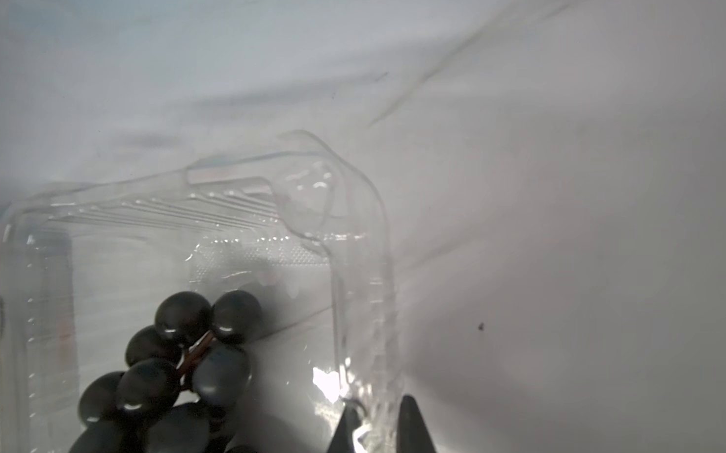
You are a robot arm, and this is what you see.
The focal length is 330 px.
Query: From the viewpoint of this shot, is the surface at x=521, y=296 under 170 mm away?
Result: yes
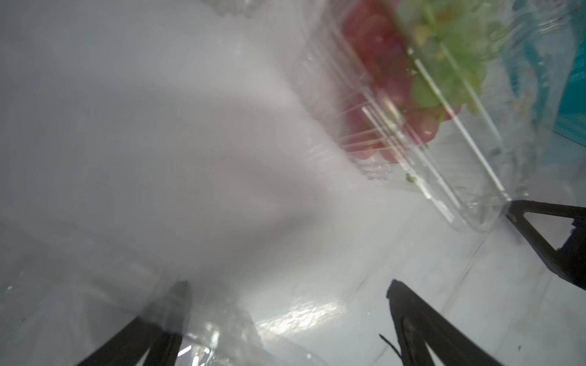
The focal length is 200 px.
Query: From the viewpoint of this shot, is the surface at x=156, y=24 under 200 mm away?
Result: yes
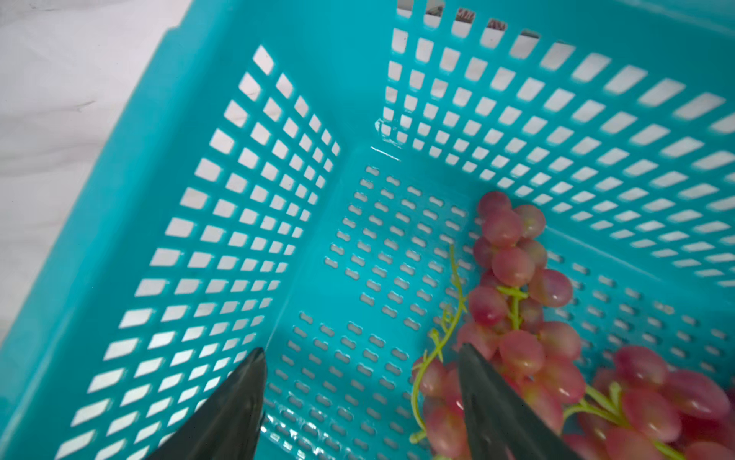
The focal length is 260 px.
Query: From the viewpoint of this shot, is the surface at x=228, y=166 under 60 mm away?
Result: no
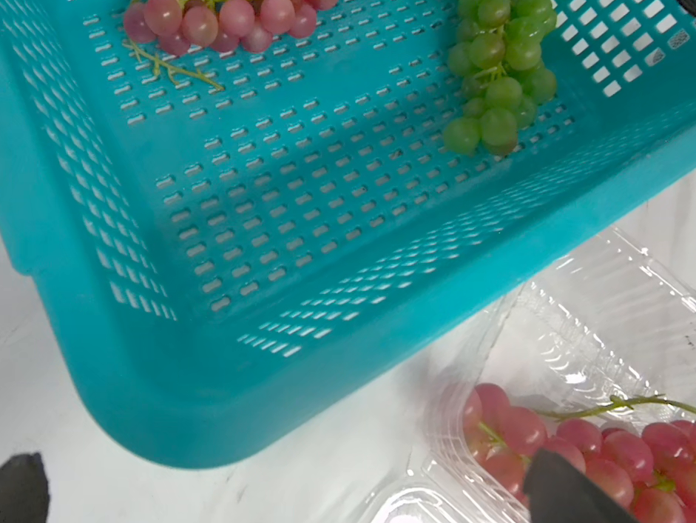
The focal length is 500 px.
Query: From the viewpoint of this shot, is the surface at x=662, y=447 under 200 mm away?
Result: no
